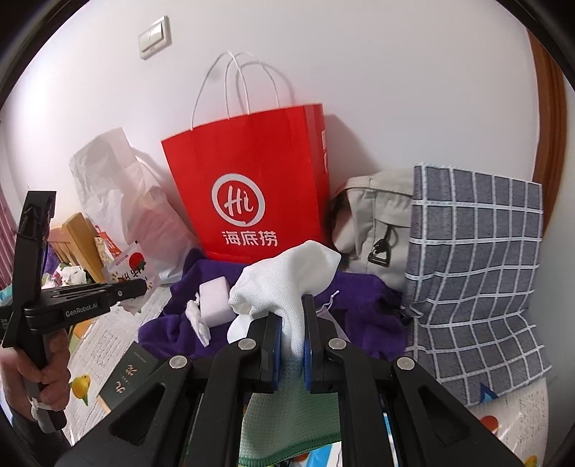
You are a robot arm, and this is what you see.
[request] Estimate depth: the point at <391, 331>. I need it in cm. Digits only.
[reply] 24.1
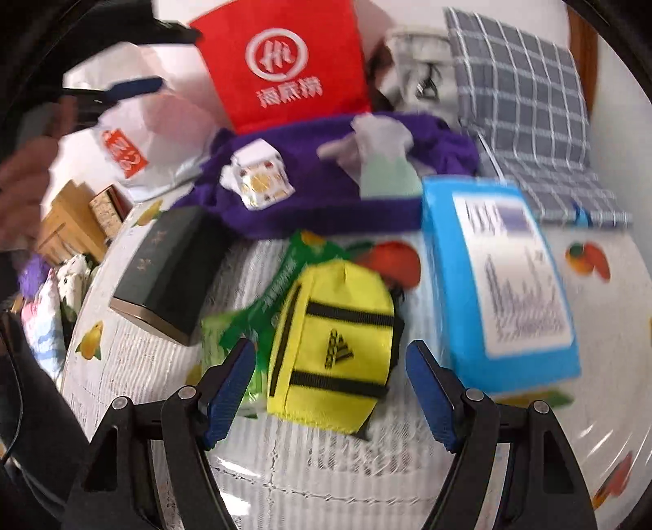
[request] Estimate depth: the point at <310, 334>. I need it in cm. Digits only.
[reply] 15.9
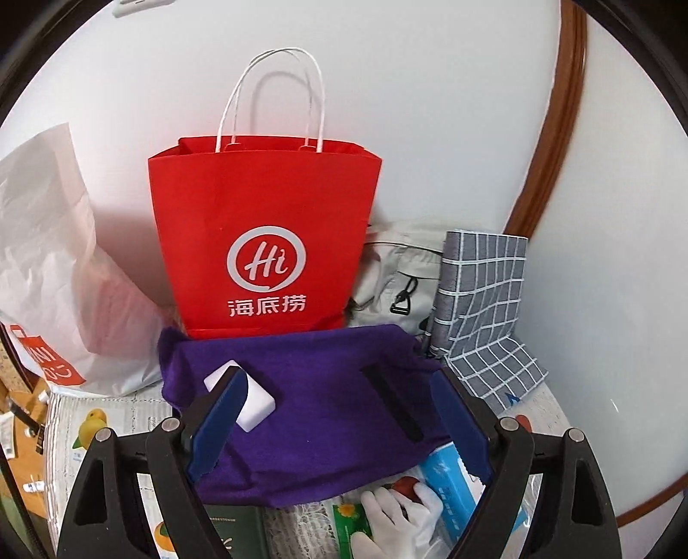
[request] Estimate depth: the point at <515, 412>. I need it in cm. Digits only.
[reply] 36.0
